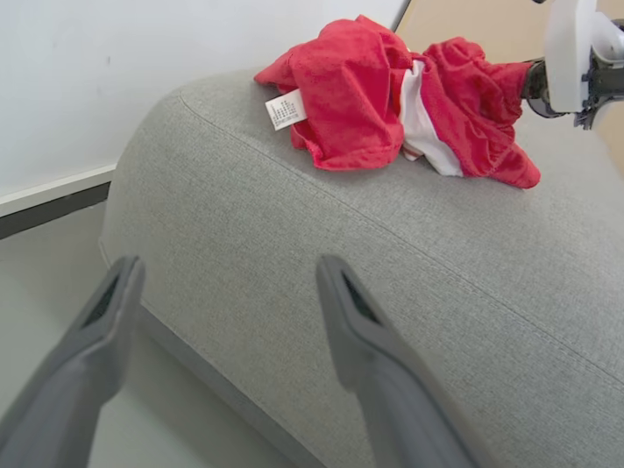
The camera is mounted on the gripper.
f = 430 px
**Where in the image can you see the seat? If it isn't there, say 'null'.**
(446, 276)

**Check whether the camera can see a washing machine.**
No.

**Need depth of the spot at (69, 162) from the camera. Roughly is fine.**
Depth: 60 centimeters.

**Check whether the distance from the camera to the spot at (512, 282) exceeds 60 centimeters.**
No.

